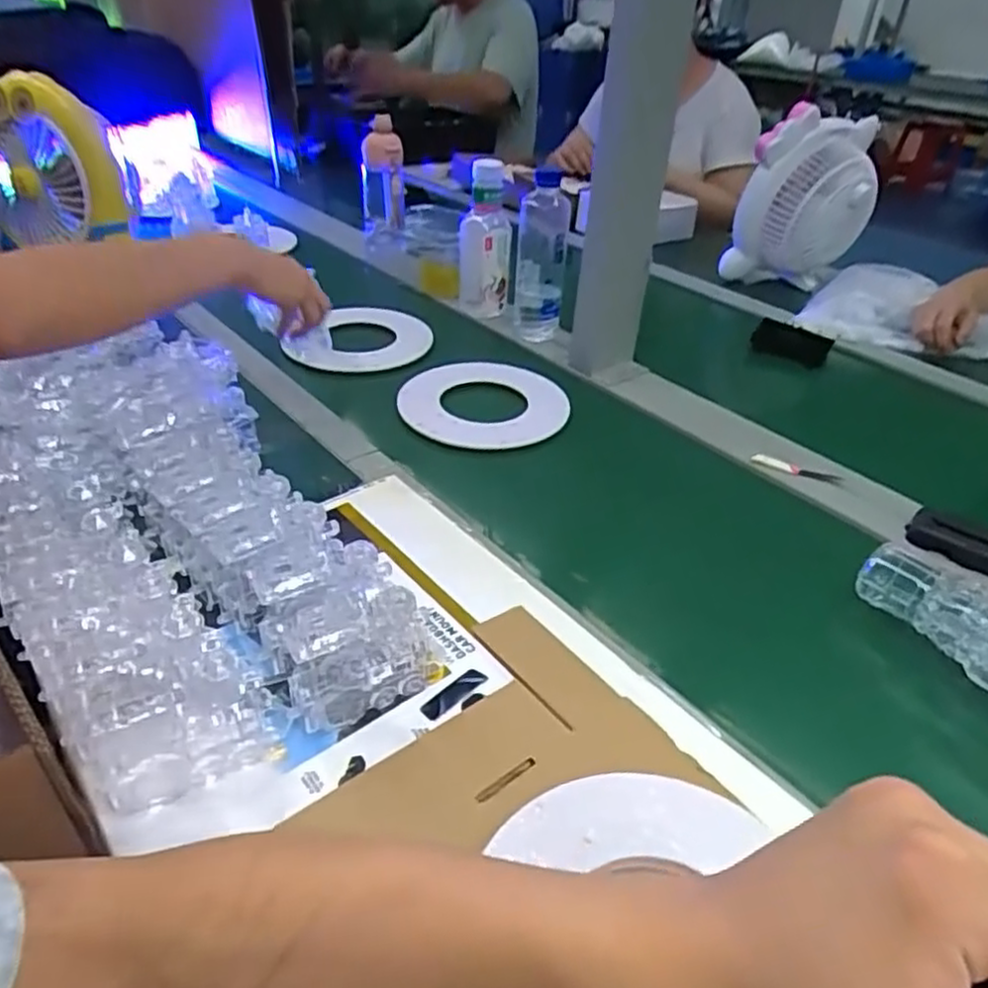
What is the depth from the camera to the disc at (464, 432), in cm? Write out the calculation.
Opposite edges: (396, 406), (570, 406)
Real size across the line of sight ≈ 20.6 cm
Apparent size = 570 - 396 = 174 px
Focal length ≈ 730 px
Depth = focal length × real size / apparent size = 730 × 20.6 / 174 = 86.4 cm
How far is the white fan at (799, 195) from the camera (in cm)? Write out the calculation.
Opposite edges: (812, 103), (754, 282)
Real size across the line of sight ≈ 28.7 cm
Apparent size = √((812 - 754)² + (282 - 103)²) = 188 px
Depth = focal length × real size / apparent size = 730 × 28.7 / 188 = 111.4 cm
